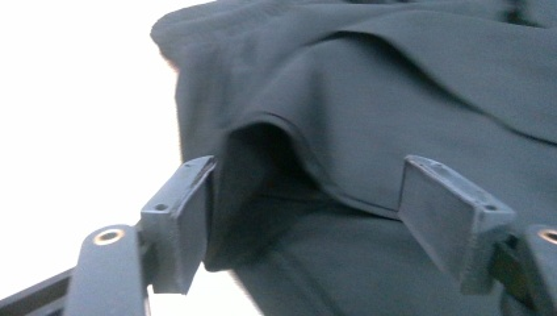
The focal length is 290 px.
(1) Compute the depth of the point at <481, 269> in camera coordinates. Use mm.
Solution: Around 72 mm.
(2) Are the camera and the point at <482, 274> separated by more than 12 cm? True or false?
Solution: False.
